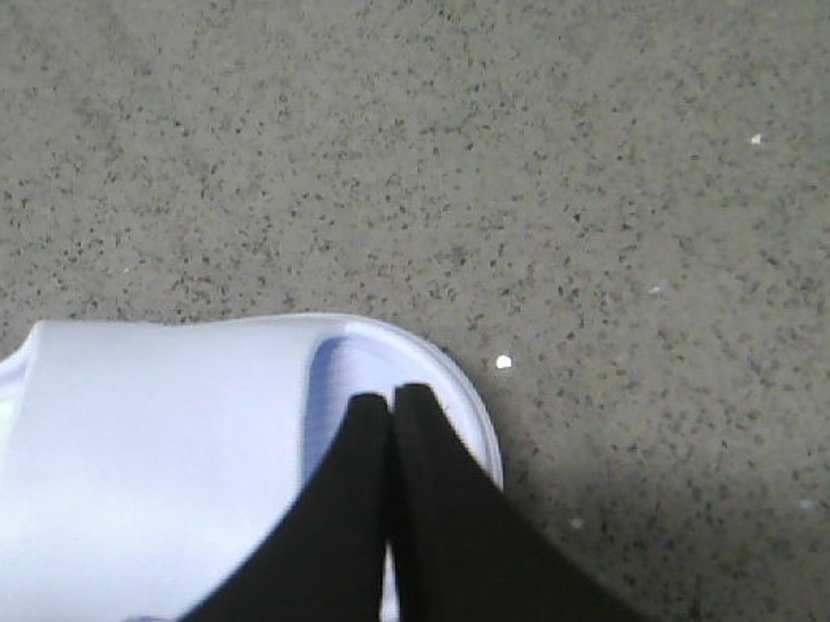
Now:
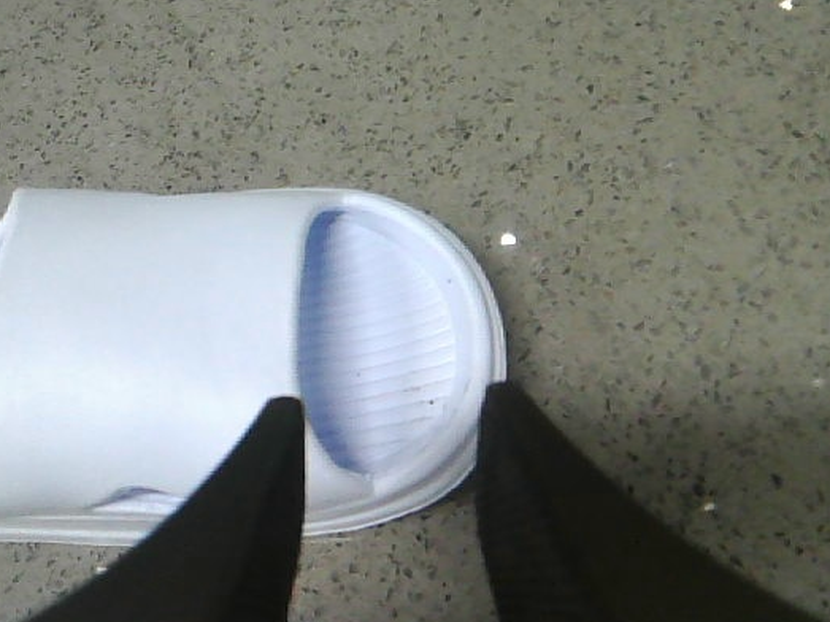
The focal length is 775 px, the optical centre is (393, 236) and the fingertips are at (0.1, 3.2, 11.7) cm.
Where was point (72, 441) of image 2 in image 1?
[84, 570]
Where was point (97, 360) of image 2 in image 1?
[110, 490]
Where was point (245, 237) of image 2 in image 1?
[252, 366]
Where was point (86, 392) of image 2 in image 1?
[99, 521]
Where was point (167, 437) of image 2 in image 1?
[175, 566]
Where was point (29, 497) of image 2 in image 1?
out of view
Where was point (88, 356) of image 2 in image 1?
[101, 485]
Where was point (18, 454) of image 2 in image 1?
[33, 581]
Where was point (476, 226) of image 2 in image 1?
[473, 348]
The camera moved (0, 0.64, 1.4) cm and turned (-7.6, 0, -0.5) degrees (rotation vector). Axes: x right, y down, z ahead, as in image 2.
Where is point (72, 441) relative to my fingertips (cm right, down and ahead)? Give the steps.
Same point in image 1: (84, 570)
Lens distortion: small
Corrected for the turn = (84, 570) rotated by (7.6, 0, 0.5) degrees = (96, 452)
Shift in x = 96 − 72 = 24 px
Pixels from centre = 96 − 393 = -297 px
Depth = (focal length × move right − pixels from centre × move ahead) / shift = (775 × 0 − (-297) × 1.4) / 24 = (0 − (-415.8)) / 24 = 415.8 / 24 = 17.3 cm
Right of the camera = (x − centre x) × depth / focal length = (72 − 393) × 17.3 / 775 = -7.2 cm
Down from the camera = (y − centre y) × depth / focal length = (441 − 236) × 17.3 / 775 = 4.6 cm
Offset = (right, down, depth) − fingertips = (-7.2, 4.6, 17.3) − (0.1, 3.2, 11.7) = (-7.3, 1.4, 5.6) cm
Would closing now pinch that exact spot? no
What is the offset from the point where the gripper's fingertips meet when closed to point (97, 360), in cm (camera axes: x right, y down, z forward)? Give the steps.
Same point in image 1: (110, 490)
Lens distortion: small
Corrected for the turn = (110, 490) rotated by (7.6, 0, 0.5) degrees = (118, 378)
Shift in x = 118 − 97 = 21 px
Pixels from centre = 118 − 393 = -275 px
Depth = (focal length × move right − pixels from centre × move ahead) / shift = (775 × 0 − (-275) × 1.4) / 21 = (0 − (-385)) / 21 = 385 / 21 = 18.3 cm
Right of the camera = (x − centre x) × depth / focal length = (97 − 393) × 18.3 / 775 = -7.0 cm
Down from the camera = (y − centre y) × depth / focal length = (360 − 236) × 18.3 / 775 = 2.9 cm
Offset = (right, down, depth) − fingertips = (-7.0, 2.9, 18.3) − (0.1, 3.2, 11.7) = (-7.1, -0.3, 6.6) cm
Would closing now pinch that exact spot? no
